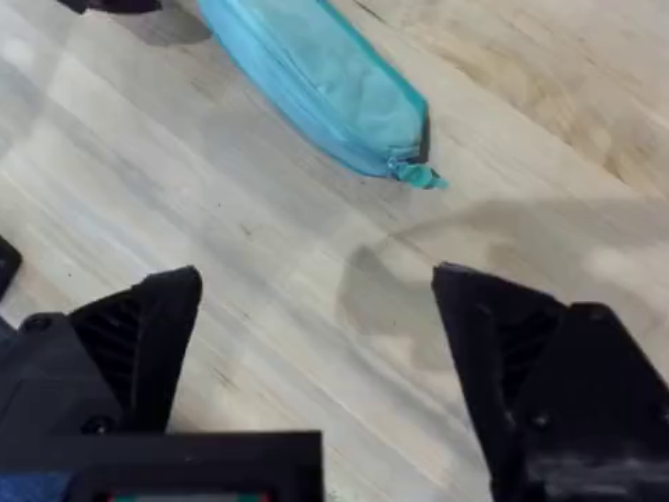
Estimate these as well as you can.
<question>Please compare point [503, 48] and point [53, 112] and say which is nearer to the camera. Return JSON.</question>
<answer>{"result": "point [503, 48]"}</answer>
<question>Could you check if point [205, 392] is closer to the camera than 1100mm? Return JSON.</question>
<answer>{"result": true}</answer>
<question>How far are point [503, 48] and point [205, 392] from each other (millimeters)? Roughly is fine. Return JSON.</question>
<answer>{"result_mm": 392}</answer>
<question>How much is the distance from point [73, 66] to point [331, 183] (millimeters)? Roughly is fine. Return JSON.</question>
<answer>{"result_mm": 278}</answer>
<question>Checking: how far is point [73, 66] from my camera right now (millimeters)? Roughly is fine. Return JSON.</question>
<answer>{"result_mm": 476}</answer>
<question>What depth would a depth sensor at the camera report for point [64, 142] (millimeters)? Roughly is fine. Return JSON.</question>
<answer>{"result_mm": 485}</answer>
